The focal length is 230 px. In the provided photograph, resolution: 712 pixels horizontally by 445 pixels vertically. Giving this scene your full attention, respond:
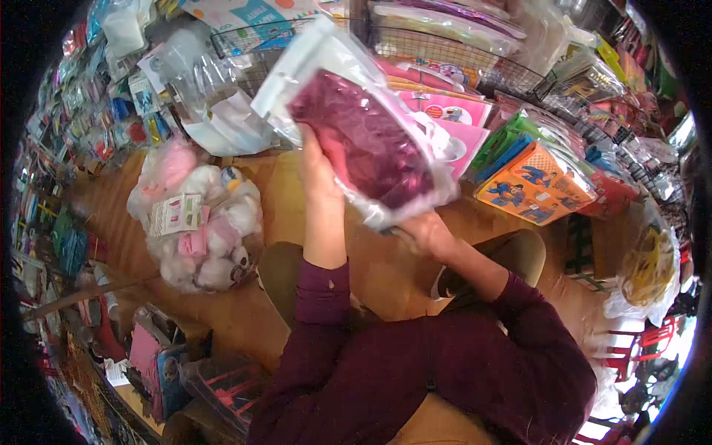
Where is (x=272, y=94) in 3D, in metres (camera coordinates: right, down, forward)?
(-0.110, -0.166, 0.238)

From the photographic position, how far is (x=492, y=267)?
311 mm

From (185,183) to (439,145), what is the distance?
899mm

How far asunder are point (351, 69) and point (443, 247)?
11.05 inches

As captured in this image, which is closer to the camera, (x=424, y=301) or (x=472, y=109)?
(x=472, y=109)

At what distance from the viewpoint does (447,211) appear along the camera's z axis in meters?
0.849

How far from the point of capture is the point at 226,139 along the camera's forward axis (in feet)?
2.102

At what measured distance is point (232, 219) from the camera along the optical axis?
69.9 cm

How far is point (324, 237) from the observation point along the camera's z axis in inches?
11.98

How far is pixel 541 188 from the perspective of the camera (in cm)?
45.2

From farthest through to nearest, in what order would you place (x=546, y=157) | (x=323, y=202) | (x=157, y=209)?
(x=157, y=209) > (x=546, y=157) > (x=323, y=202)

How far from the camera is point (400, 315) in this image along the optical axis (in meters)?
0.804

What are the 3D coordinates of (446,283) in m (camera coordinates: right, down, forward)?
(0.285, 0.189, 0.696)

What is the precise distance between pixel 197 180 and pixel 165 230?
25.9cm

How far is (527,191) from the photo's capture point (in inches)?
19.18

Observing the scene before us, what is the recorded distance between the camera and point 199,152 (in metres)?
0.778

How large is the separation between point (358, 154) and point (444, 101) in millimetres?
262

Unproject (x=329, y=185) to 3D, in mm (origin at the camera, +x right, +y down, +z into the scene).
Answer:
(-38, -51, 282)

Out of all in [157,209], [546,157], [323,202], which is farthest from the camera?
[157,209]

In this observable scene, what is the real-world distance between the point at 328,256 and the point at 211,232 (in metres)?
0.542

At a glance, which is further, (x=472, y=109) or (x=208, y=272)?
(x=208, y=272)

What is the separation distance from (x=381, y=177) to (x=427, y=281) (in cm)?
59.7

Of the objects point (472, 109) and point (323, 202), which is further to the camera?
point (472, 109)
